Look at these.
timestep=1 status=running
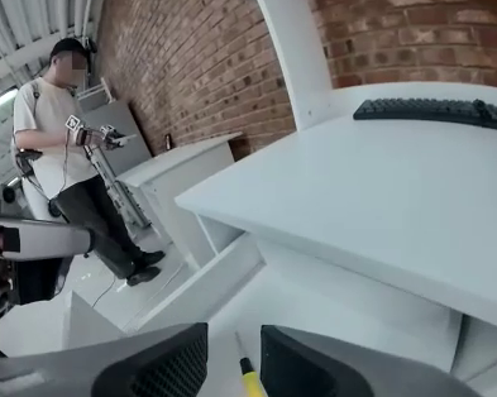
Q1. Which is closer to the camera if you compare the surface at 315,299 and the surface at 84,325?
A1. the surface at 84,325

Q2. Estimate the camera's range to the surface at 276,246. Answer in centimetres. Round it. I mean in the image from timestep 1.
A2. around 31cm

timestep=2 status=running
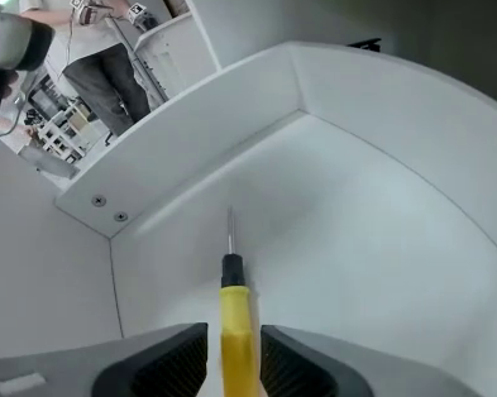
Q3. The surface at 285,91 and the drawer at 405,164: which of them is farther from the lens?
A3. the surface at 285,91

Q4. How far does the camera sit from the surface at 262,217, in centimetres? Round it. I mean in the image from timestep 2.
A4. around 17cm

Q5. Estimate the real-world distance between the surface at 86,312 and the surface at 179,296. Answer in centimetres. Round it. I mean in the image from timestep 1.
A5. around 14cm

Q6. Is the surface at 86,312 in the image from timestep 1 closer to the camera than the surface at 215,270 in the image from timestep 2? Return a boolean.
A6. false

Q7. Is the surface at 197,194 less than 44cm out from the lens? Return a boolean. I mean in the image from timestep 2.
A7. true

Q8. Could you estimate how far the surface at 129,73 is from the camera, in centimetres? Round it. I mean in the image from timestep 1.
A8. around 162cm

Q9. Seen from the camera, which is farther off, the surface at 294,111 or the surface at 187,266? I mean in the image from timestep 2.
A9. the surface at 294,111

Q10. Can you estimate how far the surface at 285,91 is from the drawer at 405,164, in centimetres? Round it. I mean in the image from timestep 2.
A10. around 16cm

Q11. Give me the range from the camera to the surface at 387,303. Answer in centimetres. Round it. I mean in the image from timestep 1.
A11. around 19cm

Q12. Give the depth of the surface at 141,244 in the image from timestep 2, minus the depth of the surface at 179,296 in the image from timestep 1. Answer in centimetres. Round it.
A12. -9cm

